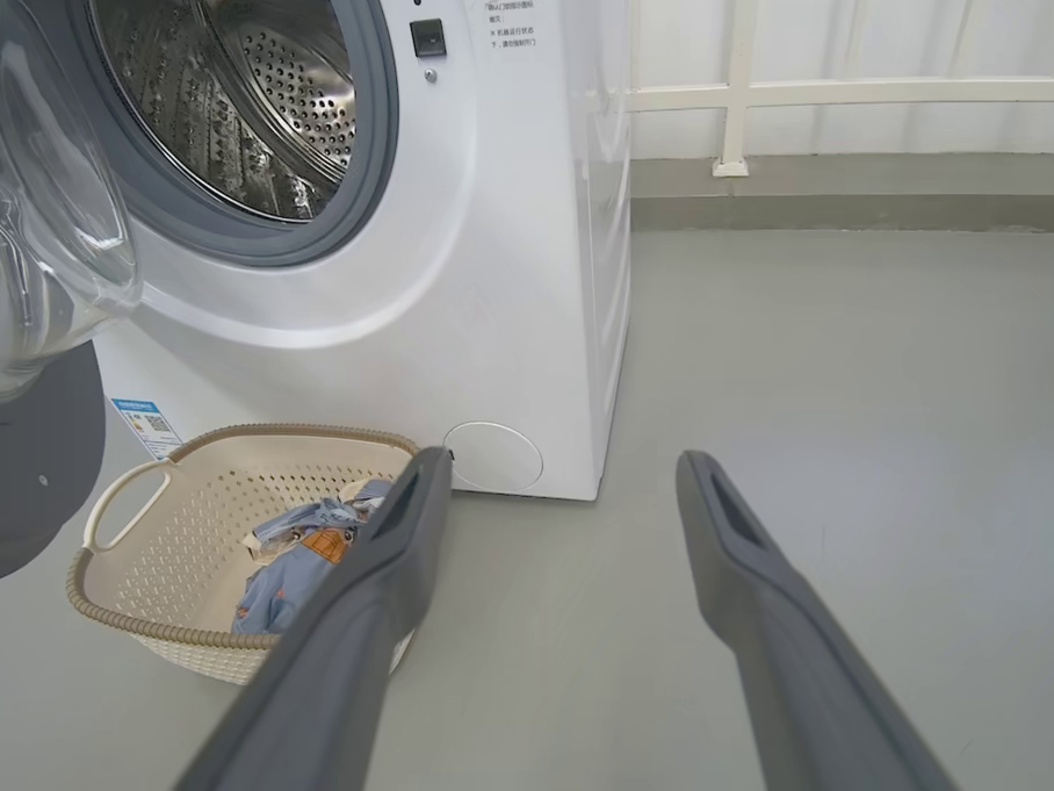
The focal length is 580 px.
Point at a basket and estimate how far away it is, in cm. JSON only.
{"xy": [156, 583], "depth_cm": 52.9}
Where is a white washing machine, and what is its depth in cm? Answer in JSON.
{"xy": [337, 283], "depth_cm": 51.0}
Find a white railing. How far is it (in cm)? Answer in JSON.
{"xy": [738, 95], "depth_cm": 101.1}
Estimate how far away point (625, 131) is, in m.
0.660
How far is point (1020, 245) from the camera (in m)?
0.966
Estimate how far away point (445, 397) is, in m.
0.540
